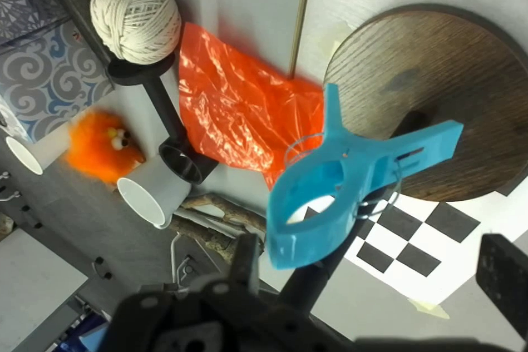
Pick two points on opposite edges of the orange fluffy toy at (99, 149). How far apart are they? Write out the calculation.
Real size ≈ 9.7 cm
Endpoints: (75, 168), (125, 129)
Size in pixels = √((125 - 75)² + (168 - 129)²) = 63 px
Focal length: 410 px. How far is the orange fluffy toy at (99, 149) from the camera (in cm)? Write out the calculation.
Depth = focal length · real size / size in pixels = 410 · 9.7 / 63 = 63.1 cm
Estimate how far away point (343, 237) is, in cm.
17.7
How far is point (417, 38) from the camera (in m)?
0.276
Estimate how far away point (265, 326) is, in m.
0.092
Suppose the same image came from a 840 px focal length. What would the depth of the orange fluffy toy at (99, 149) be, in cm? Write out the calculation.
Depth = focal length · real size / size in pixels = 840 · 9.7 / 63 = 129.3 cm
